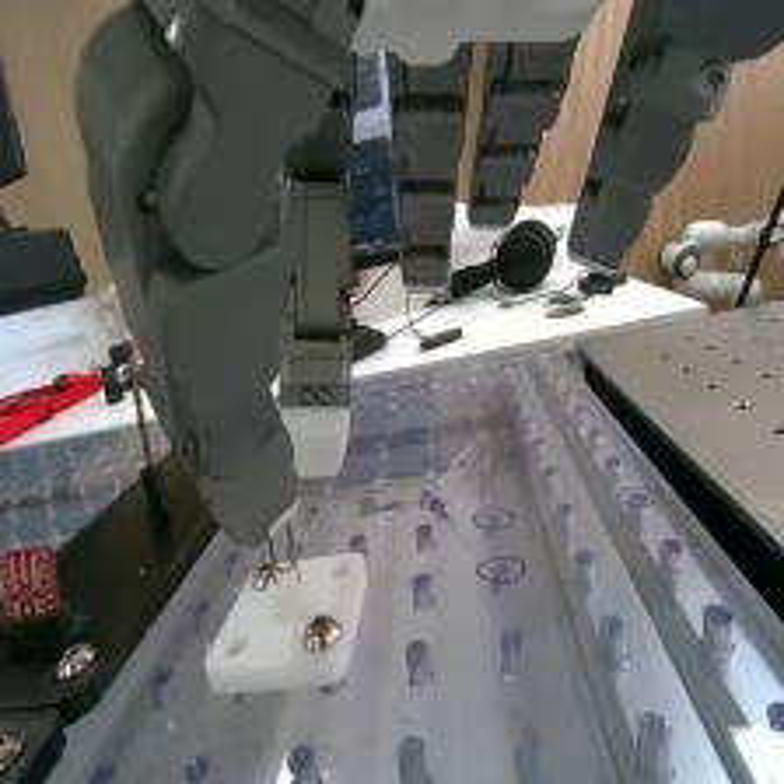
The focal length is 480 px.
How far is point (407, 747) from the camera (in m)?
0.104
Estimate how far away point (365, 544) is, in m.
0.174
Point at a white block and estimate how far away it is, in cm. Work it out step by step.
Pixel: (260, 645)
Edges: (222, 631), (357, 617)
Size in the image = sqrt((357 - 222)^2 + (631 - 617)^2) = 136 px
True size ≈ 3.9 cm
Distance from the camera = focal length * true size / size in the image = 480 * 3.9 / 136 = 13.8 cm
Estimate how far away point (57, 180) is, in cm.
261.2
